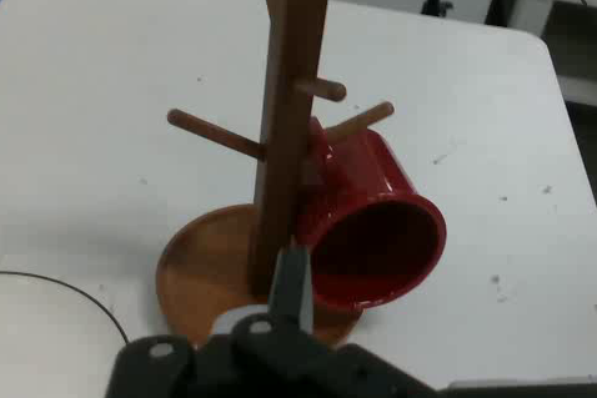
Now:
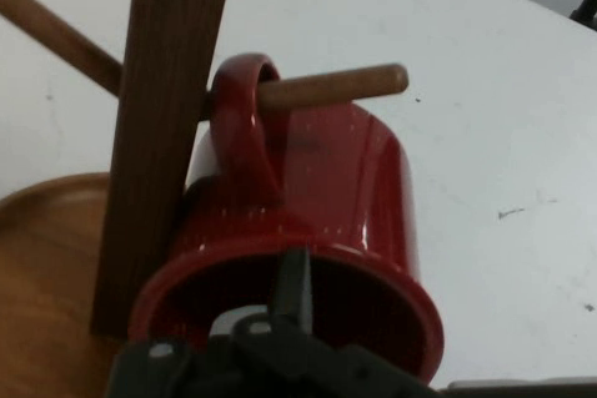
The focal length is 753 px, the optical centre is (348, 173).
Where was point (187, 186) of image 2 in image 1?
[292, 195]
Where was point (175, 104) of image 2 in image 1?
[294, 154]
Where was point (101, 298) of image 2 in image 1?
[258, 271]
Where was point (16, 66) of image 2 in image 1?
[111, 169]
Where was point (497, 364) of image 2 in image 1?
[465, 245]
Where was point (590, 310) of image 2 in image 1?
[504, 200]
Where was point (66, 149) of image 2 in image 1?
[171, 208]
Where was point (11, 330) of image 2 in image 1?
[211, 307]
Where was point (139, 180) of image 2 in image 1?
[278, 197]
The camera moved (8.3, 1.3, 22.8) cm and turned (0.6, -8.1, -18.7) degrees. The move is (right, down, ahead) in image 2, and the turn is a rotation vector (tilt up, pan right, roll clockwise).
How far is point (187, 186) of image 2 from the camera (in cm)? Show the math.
Match in image 1: (292, 195)
Lens distortion: small
With the camera's turn undone = (292, 195) rotated by (-0.6, 8.1, 18.7) degrees = (391, 201)
Disparity in x = 391 - 187 = 204 px
Pixels from centre = 391 - 348 = 43 px
Depth = (focal length × move right - pixels from centre × move ahead) / disparity = (753 × 8.3 - 43 × 22.8) / 204 = (6249.9 - 980.4) / 204 = 5269.5 / 204 = 25.8 cm
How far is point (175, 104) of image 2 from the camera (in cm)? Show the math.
Match in image 1: (294, 154)
Lens distortion: small
With the camera's turn undone = (294, 154) rotated by (-0.6, 8.1, 18.7) degrees = (406, 163)
Disparity in x = 406 - 175 = 231 px
Pixels from centre = 406 - 348 = 58 px
Depth = (focal length × move right - pixels from centre × move ahead) / disparity = (753 × 8.3 - 58 × 22.8) / 231 = (6249.9 - 1322.4) / 231 = 4927.5 / 231 = 21.3 cm
